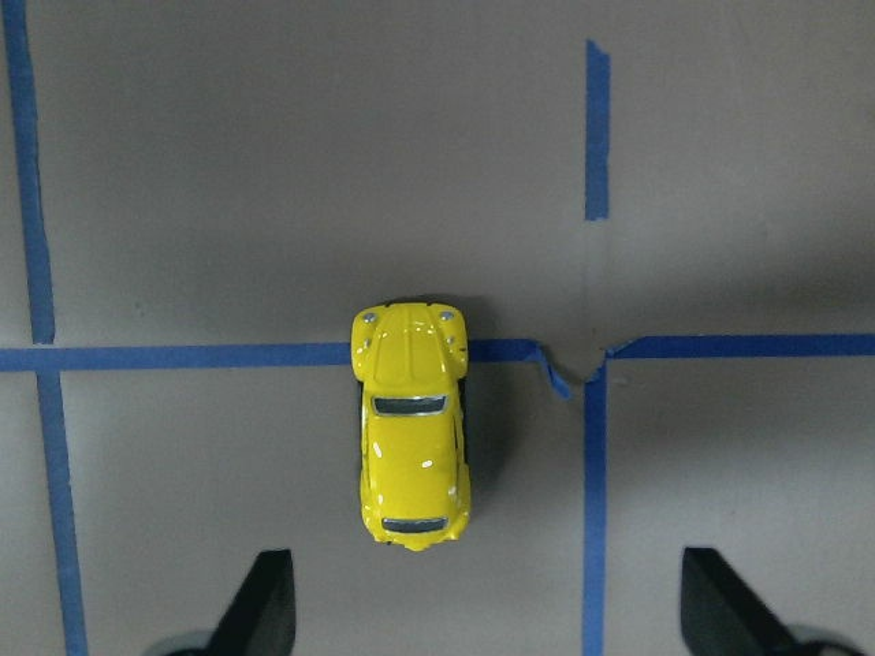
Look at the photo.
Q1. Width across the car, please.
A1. 4.1 centimetres.

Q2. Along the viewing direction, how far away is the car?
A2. 25.4 centimetres.

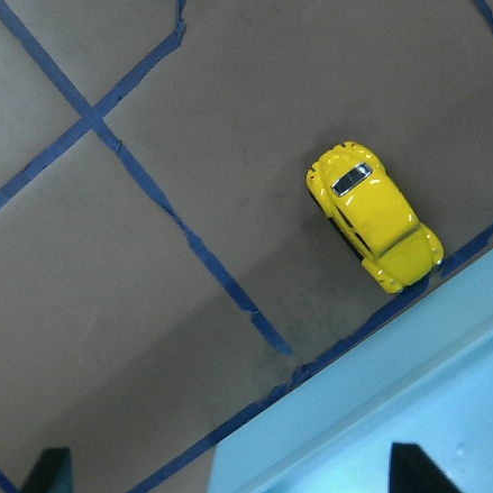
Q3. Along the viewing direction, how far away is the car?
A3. 32.7 centimetres.

